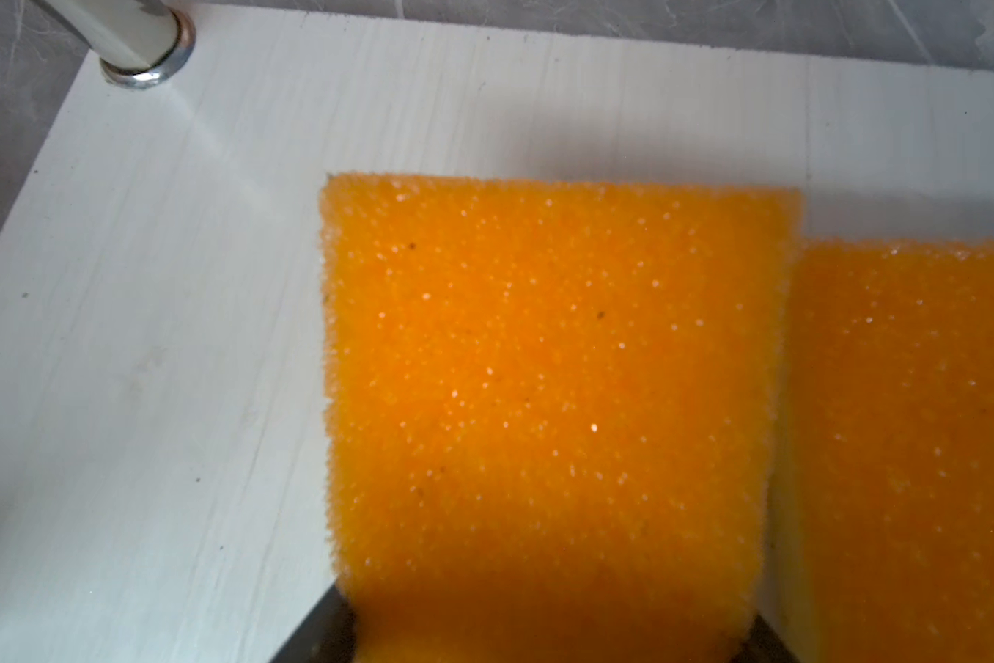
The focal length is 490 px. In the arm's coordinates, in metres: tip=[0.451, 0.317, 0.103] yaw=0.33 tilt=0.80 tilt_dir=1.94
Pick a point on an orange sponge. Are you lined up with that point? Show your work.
Orange sponge: pixel (555, 325)
Spot straight below the gripper: (547, 588)
Gap right in the image ≈ 0.003 m
Gap up in the image ≈ 0.035 m
Image right, in the arm's axes = (cos(yaw), sin(yaw)) = (cos(0.33), sin(0.33)) = (0.946, 0.324)
Image up, in the arm's axes = (-sin(yaw), cos(yaw)) = (-0.324, 0.946)
Move = gap right * image right + gap up * image up = 0.003 * (0.946, 0.324) + 0.035 * (-0.324, 0.946) = (-0.009, 0.034) m
New position = tip + move = (0.451, 0.317) + (-0.009, 0.034) = (0.442, 0.351) m
Length of the move = sqrt((-0.009)^2 + 0.034^2) = 0.035 m
Lined up (within 0.02 m)? 0.035 >= 0.02, so no
